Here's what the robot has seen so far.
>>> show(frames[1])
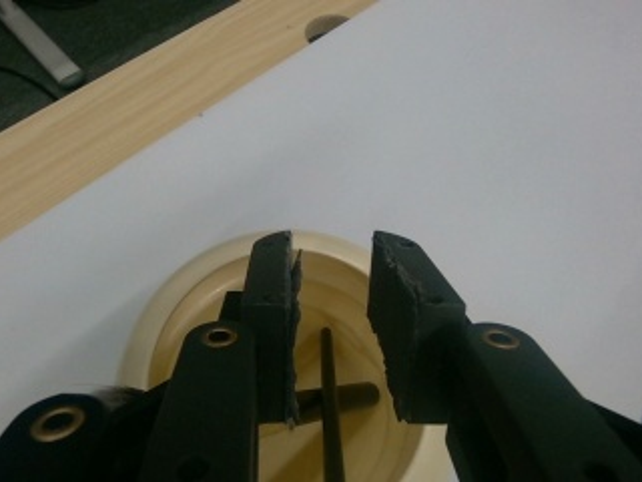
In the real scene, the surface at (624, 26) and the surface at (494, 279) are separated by 10 in, point to point.
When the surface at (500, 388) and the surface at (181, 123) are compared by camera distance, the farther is the surface at (181, 123).
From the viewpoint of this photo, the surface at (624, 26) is 14 in away.
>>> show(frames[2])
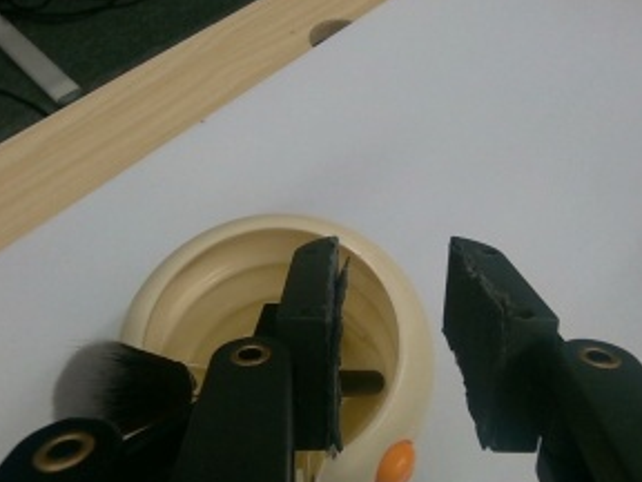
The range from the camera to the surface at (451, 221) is 11 in.
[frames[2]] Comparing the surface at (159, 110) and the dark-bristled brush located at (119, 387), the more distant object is the surface at (159, 110).
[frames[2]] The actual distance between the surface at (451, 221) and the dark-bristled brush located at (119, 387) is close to 9 in.
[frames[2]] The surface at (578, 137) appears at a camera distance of 13 in.
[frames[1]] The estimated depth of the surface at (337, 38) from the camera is 13 in.
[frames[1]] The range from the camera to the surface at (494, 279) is 10 in.
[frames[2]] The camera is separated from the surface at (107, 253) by 11 in.
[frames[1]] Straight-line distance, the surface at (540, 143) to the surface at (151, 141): 10 in.
